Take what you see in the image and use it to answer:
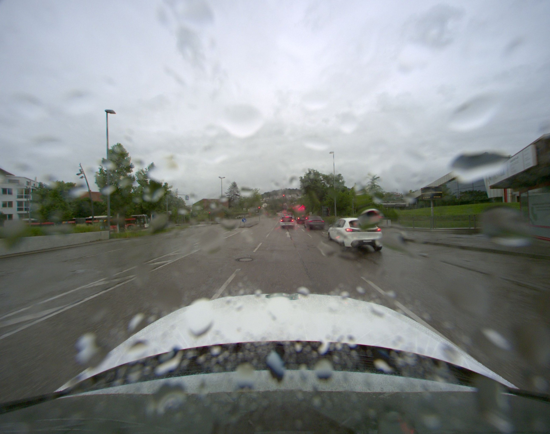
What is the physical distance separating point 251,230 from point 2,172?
72844mm

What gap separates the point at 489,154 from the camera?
173 feet

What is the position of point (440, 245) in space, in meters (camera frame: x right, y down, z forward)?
(7.42, 1.35, 9.45)

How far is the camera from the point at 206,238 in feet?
47.2

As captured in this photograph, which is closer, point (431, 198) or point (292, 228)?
point (431, 198)

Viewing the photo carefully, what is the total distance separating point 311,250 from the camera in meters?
9.13

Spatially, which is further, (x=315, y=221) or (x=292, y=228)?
(x=292, y=228)

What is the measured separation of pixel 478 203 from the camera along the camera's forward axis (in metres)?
48.6

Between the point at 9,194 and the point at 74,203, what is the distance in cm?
2210

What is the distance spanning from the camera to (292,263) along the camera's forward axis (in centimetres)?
672

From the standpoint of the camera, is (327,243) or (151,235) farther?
(151,235)

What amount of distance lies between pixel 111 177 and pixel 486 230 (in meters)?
29.6

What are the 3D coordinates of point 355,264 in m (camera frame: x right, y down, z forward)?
(3.09, 1.95, 8.32)

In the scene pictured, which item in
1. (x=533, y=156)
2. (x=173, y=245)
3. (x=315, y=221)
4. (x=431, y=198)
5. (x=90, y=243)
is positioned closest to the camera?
(x=533, y=156)

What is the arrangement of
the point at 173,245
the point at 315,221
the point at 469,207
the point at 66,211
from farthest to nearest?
the point at 469,207, the point at 66,211, the point at 315,221, the point at 173,245

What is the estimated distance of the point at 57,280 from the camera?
525 cm

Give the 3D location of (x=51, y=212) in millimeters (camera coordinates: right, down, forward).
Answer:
(-34544, -575, 31248)

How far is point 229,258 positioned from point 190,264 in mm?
1423

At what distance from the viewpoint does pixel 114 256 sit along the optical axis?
8450 mm

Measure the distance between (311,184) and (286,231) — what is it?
23.8m

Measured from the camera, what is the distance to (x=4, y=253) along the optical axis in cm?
880

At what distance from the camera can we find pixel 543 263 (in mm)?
5711

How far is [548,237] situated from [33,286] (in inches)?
745
